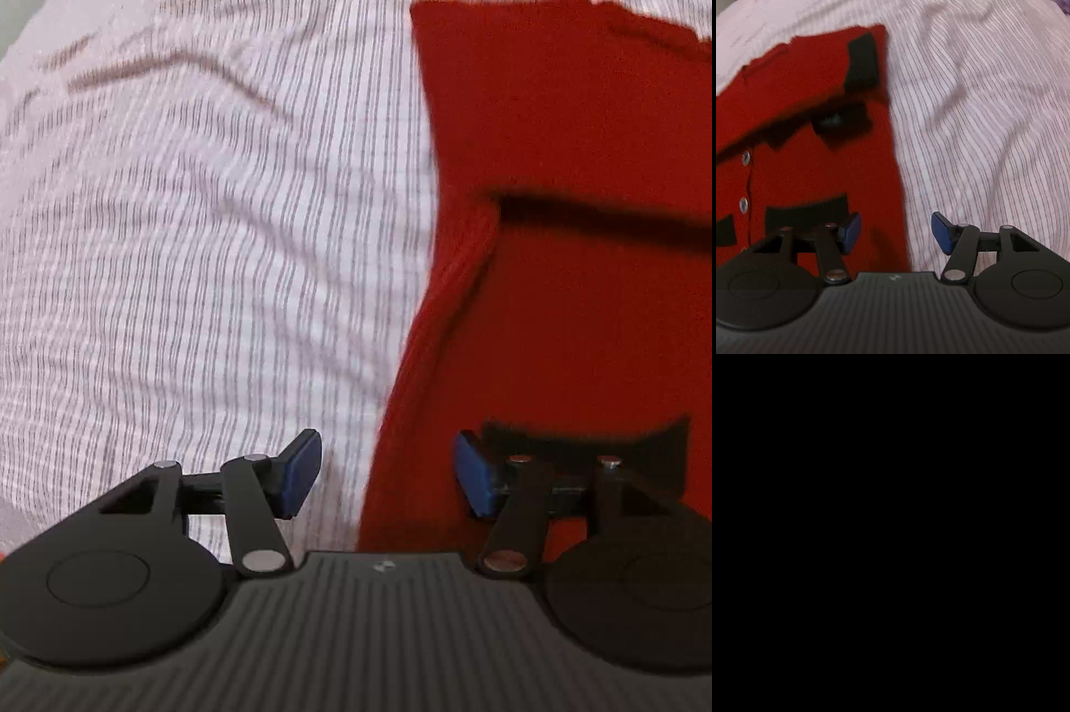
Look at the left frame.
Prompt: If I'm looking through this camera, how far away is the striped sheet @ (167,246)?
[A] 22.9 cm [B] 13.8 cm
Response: A

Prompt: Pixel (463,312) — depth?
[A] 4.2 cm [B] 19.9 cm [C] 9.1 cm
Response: B

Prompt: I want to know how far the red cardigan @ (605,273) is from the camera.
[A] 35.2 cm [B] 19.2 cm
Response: B

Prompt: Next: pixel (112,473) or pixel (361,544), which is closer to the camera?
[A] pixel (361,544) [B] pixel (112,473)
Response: A

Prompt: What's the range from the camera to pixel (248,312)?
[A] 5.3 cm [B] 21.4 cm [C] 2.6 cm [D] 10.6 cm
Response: B

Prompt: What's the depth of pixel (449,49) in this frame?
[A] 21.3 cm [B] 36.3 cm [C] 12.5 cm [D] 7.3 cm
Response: A

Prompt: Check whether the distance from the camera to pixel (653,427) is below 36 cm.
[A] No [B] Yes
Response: B

